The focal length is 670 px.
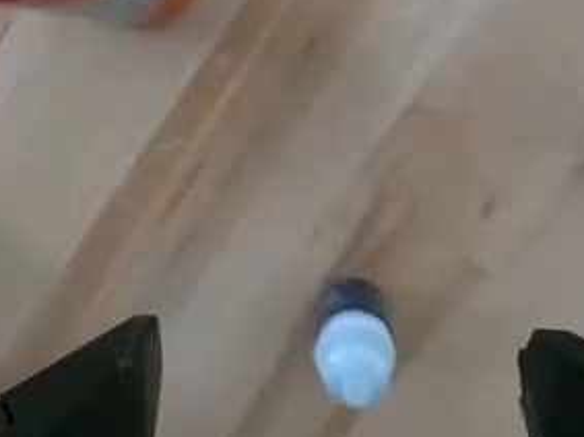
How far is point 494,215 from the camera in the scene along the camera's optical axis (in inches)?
6.67

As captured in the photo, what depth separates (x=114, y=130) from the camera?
0.554 feet

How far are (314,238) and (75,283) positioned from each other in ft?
0.216

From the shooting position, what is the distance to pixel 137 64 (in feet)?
0.540

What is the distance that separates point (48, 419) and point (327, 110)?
113 millimetres

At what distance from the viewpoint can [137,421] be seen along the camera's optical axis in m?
0.093

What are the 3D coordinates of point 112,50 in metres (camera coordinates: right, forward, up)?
(-0.044, 0.164, 0.041)

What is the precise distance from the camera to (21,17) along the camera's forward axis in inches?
6.42

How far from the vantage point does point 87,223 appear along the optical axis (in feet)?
0.574

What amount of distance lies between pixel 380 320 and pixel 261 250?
37 mm

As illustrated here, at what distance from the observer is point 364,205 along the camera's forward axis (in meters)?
0.170

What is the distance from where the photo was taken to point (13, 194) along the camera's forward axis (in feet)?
0.571

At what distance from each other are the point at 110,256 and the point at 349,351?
0.072 metres

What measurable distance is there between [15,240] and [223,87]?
2.73 inches

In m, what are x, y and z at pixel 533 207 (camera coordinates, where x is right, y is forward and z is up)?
(0.061, 0.168, 0.003)

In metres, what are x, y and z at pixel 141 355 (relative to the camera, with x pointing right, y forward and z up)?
(-0.021, 0.094, -0.020)

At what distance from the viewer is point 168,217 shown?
0.174 metres
